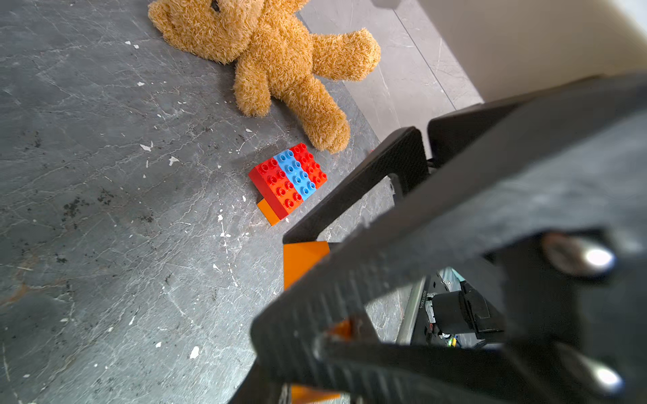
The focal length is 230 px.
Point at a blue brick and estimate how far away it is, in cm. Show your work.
Position in the image: (290, 166)
Opposite edges: (281, 152), (310, 195)
Apparent size = sqrt((310 - 281)**2 + (195 - 152)**2) = 52 px
Real size ~ 6.3 cm
Depth = focal length * real size / apparent size = 230 * 6.3 / 52 = 27.9 cm
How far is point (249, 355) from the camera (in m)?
0.209
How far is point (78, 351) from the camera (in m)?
0.147
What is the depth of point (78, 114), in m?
0.200
